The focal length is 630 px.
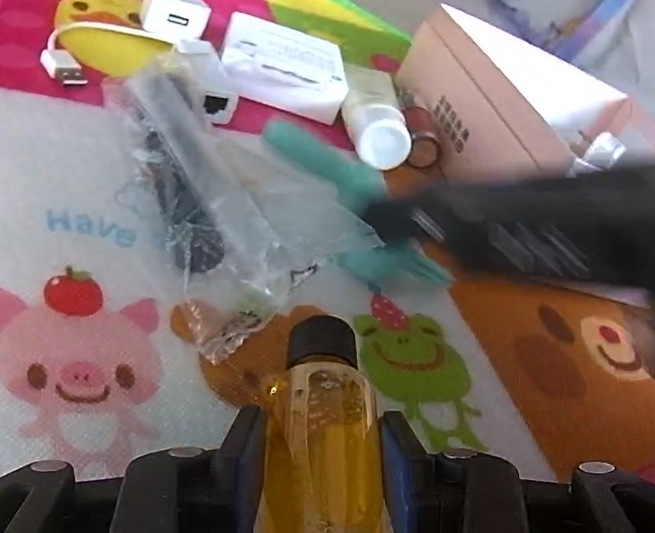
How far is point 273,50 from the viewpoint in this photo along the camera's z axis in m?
0.318

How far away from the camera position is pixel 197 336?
183mm

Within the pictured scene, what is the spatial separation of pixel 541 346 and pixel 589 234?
157 millimetres

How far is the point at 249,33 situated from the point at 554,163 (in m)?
0.179

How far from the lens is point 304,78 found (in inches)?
12.18

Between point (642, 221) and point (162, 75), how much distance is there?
18.9 cm

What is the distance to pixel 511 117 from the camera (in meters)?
0.300

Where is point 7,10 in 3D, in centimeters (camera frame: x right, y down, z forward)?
(-17.1, -13.8, 28.5)

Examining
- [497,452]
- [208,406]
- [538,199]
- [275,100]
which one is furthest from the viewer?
[275,100]

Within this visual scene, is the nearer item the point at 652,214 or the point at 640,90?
the point at 652,214

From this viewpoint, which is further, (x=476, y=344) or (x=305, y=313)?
(x=476, y=344)

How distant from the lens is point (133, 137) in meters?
0.222

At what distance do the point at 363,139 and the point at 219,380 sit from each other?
16.4 centimetres

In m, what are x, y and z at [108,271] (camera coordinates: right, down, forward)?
(-0.069, 0.001, 0.189)

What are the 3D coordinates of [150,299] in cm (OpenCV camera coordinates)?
(-5.5, 1.0, 18.8)

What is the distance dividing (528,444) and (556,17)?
4.255 ft

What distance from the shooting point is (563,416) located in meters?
0.232

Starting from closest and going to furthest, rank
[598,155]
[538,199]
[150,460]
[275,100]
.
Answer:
[150,460]
[538,199]
[275,100]
[598,155]

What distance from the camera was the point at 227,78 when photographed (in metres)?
0.307

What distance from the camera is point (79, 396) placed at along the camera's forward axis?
0.152m

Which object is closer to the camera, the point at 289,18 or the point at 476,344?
the point at 476,344

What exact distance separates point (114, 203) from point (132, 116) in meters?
0.039

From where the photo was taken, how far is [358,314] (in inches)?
9.00
